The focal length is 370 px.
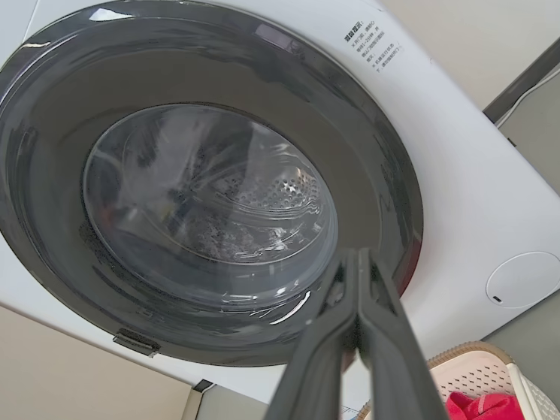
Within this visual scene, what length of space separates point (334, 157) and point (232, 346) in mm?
329

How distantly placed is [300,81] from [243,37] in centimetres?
5.0

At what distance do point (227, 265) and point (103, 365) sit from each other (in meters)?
0.704

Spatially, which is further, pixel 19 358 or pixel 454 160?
pixel 19 358

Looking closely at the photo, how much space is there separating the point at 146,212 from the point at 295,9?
29.5cm

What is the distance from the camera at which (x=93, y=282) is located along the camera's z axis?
49.8 centimetres

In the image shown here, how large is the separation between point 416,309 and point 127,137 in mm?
370

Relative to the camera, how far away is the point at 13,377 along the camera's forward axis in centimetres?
94.3

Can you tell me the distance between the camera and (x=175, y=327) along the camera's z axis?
532mm

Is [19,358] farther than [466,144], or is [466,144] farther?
[19,358]

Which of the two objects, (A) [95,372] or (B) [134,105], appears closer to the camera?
(B) [134,105]

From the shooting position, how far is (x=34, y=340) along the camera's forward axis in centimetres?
96.6

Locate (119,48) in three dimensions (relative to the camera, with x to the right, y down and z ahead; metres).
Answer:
(-0.121, -0.124, 0.301)

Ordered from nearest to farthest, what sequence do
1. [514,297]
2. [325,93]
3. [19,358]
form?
[325,93], [514,297], [19,358]

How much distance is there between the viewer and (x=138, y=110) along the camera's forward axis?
13.52 inches

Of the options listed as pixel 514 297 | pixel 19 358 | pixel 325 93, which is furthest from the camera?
pixel 19 358

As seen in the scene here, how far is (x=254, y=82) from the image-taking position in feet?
0.949

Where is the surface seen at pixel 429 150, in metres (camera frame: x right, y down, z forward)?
(0.138, -0.055, 0.320)

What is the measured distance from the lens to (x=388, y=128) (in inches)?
11.41

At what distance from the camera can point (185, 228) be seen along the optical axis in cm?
48.2

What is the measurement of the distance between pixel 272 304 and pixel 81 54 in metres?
0.335

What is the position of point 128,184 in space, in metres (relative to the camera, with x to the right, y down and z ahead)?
(-0.164, -0.029, 0.442)

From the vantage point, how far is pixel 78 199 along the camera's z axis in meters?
0.434
